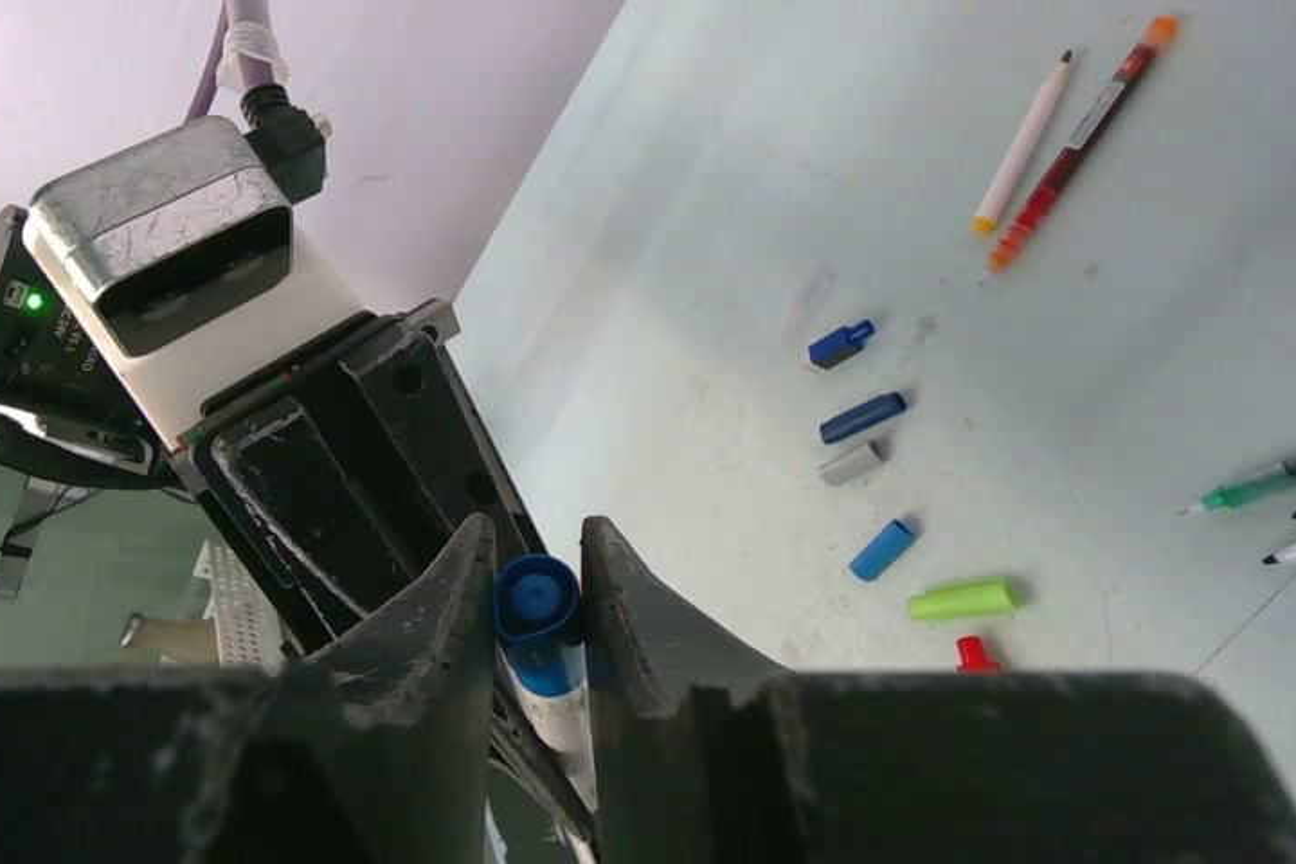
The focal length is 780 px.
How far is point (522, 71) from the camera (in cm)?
79.5
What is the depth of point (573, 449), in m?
0.581
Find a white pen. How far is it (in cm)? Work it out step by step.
Location: (1048, 98)
Edge pixels: (978, 233), (1070, 53)
Size in pixels = √((1070 - 978)² + (233 - 53)²) = 202 px
True size ≈ 8.8 cm
Depth = focal length × true size / size in pixels = 780 × 8.8 / 202 = 34.0 cm
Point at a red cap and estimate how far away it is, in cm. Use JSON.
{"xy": [972, 648], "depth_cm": 30.3}
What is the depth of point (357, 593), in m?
0.181
